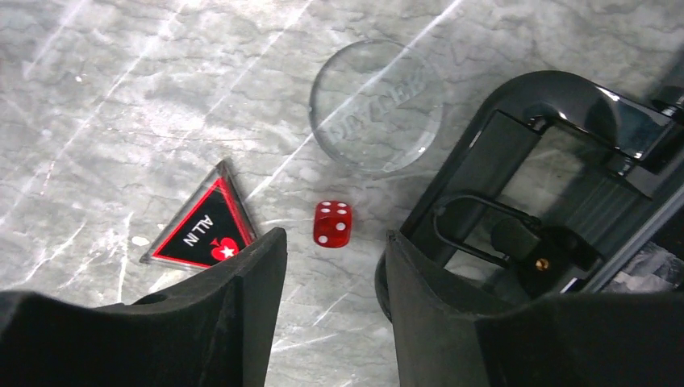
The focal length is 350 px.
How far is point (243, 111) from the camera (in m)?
0.158
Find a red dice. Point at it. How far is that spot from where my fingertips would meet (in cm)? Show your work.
Where the fingertips would meet: at (334, 235), depth ≈ 14.9 cm
Red dice: at (333, 211), depth ≈ 16.7 cm
Forward = object depth − fingertip depth = 16.7 − 14.9 = 1.8 cm
Right of the fingertips ≈ -0.1 cm
Down from the fingertips ≈ -0.9 cm
Distance = √(forward² + right² + down²) = √(1.8² + (-0.1)² + (-0.9)²) = 2.0 cm
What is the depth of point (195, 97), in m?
0.156
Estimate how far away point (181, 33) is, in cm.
14.5
